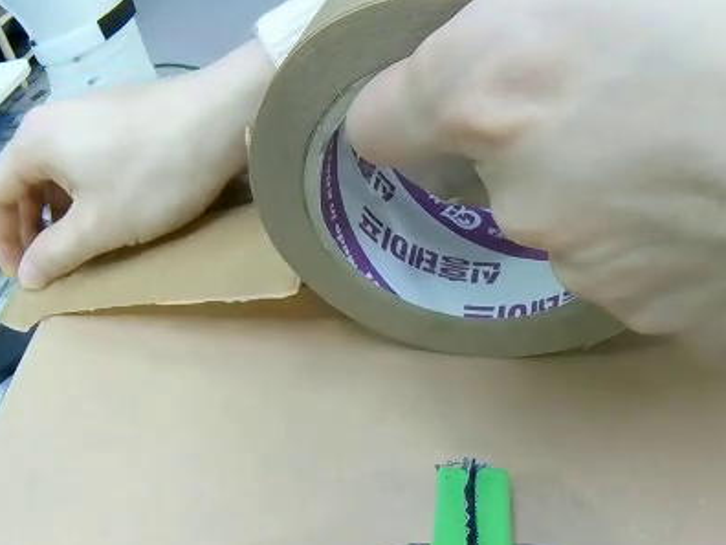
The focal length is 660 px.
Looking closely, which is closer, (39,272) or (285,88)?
(285,88)

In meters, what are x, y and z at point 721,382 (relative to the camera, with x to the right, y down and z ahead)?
(0.105, 0.031, 0.175)

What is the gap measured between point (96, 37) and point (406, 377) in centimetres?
56.0

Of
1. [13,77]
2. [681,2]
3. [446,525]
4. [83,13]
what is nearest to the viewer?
[681,2]

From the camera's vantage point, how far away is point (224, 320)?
0.230 m

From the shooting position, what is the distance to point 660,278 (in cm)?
12.6

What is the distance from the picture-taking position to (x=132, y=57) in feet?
2.145

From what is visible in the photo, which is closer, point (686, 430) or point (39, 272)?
point (686, 430)

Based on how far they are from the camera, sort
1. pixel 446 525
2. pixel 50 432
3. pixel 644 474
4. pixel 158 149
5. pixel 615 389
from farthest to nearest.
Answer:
pixel 158 149, pixel 50 432, pixel 615 389, pixel 644 474, pixel 446 525

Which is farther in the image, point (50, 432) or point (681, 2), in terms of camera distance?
point (50, 432)

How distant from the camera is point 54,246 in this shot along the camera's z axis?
0.817ft

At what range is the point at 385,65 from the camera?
0.504 feet

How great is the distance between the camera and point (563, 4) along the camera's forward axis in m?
0.105

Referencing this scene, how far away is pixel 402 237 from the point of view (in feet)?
0.660

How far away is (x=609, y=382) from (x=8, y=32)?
11.315 feet

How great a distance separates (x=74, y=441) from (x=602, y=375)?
0.541 feet

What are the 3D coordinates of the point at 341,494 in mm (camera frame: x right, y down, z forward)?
(-6, 57, 165)

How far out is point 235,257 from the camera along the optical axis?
23.6 cm

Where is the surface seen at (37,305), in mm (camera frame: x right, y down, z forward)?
(-135, 11, 253)

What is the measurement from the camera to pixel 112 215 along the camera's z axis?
242 millimetres

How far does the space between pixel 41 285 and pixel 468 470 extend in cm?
20.5

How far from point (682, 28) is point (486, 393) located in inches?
4.73

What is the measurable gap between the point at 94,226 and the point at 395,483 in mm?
155
